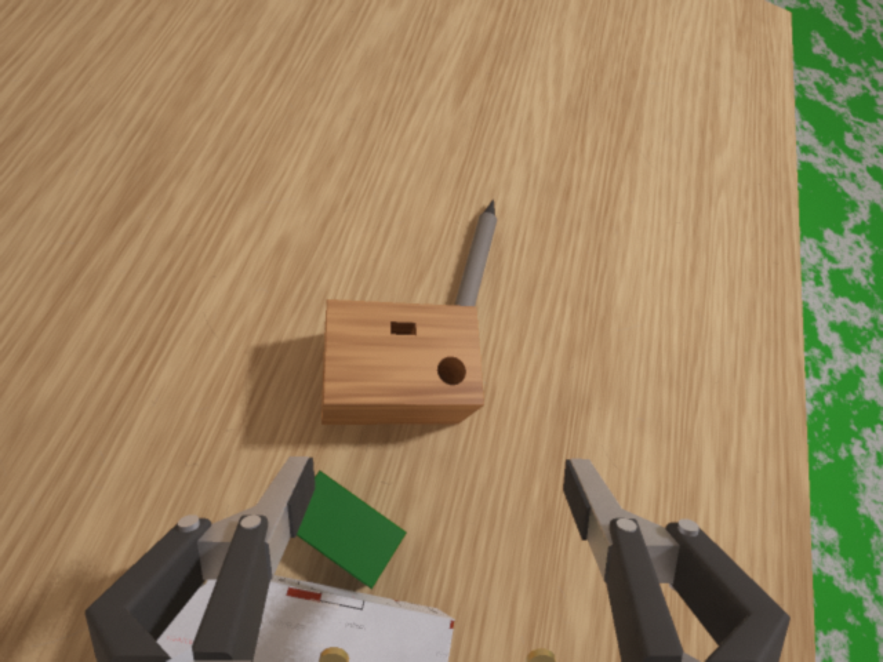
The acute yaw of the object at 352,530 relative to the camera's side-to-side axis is 33 degrees.
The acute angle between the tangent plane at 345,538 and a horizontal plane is 0 degrees.
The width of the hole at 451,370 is 1.4 centimeters.
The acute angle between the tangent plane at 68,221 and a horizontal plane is 0 degrees.
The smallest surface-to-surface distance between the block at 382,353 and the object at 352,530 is 2.5 centimeters.
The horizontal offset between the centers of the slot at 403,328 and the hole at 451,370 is 3.1 centimeters.
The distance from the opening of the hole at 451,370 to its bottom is 2.8 centimeters.
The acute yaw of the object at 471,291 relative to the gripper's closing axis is 76 degrees.
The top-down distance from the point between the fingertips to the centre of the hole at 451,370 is 5.8 centimeters.
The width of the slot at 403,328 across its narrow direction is 0.7 centimeters.
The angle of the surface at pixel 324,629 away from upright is 90 degrees.
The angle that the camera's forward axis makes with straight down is 25 degrees.
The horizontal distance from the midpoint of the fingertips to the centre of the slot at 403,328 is 7.3 centimeters.
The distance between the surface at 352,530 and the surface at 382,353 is 8.1 centimeters.
